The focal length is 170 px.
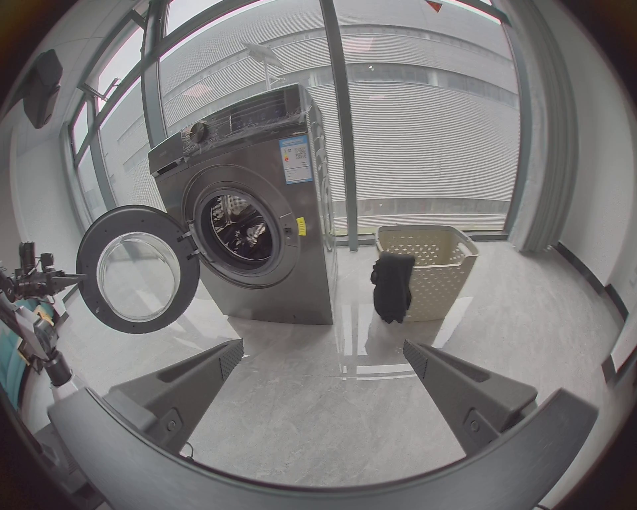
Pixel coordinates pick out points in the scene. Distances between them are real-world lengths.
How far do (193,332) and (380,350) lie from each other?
0.917 meters

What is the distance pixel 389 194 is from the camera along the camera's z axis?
1110 millimetres

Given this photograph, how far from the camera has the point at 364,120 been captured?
867 millimetres

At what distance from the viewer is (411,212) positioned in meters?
1.169

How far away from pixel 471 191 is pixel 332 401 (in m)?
1.582

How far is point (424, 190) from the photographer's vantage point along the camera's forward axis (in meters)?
1.067

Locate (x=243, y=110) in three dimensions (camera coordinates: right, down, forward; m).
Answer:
(-0.180, -0.349, 0.320)

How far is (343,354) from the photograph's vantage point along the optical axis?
0.608m

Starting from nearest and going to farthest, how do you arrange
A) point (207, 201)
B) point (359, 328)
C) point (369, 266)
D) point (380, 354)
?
1. point (207, 201)
2. point (380, 354)
3. point (359, 328)
4. point (369, 266)

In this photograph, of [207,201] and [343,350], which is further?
[343,350]

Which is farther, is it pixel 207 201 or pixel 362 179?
pixel 362 179

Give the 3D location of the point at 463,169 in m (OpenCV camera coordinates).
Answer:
(1.037, -0.608, 0.927)

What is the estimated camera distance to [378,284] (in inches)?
21.48

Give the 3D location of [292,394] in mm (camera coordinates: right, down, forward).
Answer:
(-92, 488, 495)

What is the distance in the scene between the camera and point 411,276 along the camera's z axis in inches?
21.19

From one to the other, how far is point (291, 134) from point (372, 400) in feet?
2.616

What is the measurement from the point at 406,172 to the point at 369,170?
25.9cm

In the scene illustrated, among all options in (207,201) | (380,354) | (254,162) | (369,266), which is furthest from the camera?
(369,266)

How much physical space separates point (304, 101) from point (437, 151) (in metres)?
1.070

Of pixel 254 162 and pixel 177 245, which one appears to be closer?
pixel 254 162

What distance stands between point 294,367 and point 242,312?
1.202 feet

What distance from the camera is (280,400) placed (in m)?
0.479

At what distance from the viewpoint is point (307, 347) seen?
656mm
